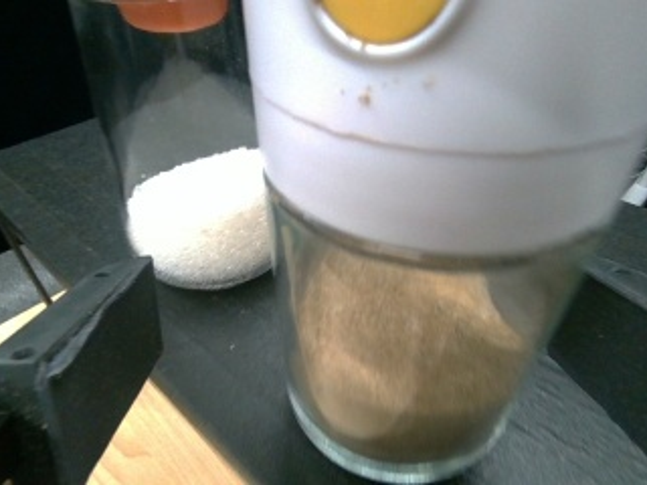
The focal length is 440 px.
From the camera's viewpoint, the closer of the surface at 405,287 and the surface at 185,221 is the surface at 405,287.
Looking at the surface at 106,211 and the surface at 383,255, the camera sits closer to the surface at 383,255.
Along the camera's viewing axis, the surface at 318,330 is 3.6 inches out.
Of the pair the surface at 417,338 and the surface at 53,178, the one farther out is the surface at 53,178.
